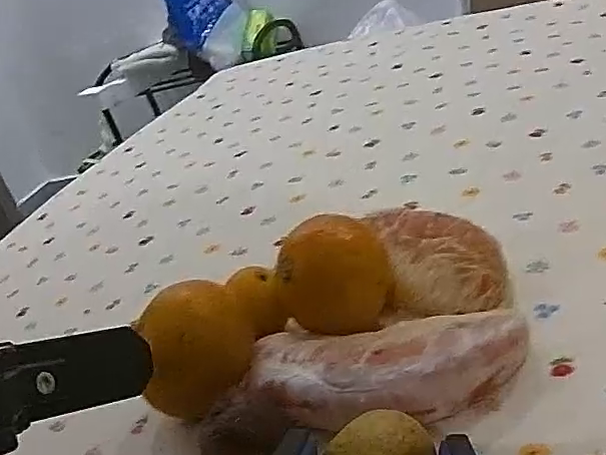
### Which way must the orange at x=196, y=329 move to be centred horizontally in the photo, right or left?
Right

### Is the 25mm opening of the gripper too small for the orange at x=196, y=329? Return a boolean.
True

